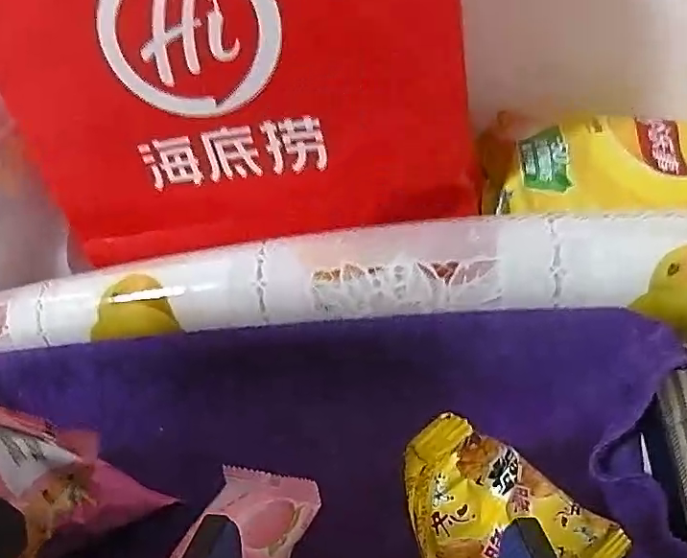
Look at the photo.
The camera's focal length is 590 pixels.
**Which of the two, the yellow packet at column 485, row 523 or the fruit-print roll at column 456, row 283, is further from the camera?
A. the fruit-print roll
B. the yellow packet**
A. the fruit-print roll

**Need depth of pixel column 391, row 127 from the camera.
A. 13.9 centimetres
B. 25.5 centimetres**
B. 25.5 centimetres

**In this photo, does the purple towel at column 360, row 398 lie less than 12 centimetres from the point the shot was taken from?
A. No
B. Yes**
A. No

**Estimate the camera's range to the red paper bag at column 216, row 62.
A. 14.3 centimetres
B. 24.1 centimetres
C. 8.4 centimetres
D. 5.0 centimetres**
B. 24.1 centimetres

